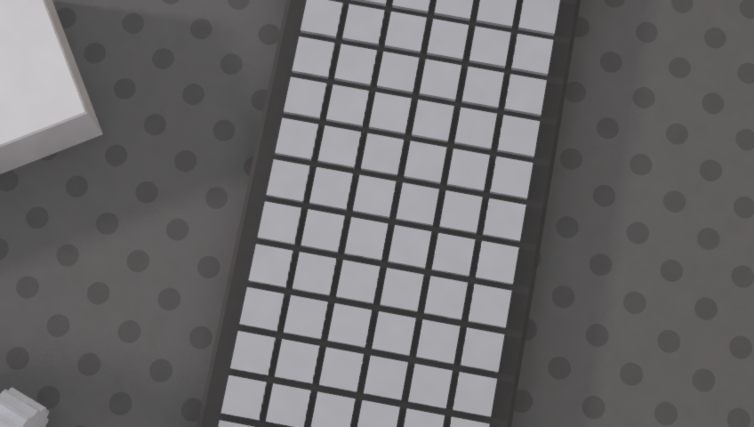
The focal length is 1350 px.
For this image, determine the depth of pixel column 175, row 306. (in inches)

23.2 in

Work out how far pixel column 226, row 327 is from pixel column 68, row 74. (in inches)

5.0 in

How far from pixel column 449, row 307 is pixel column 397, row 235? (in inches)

1.5 in

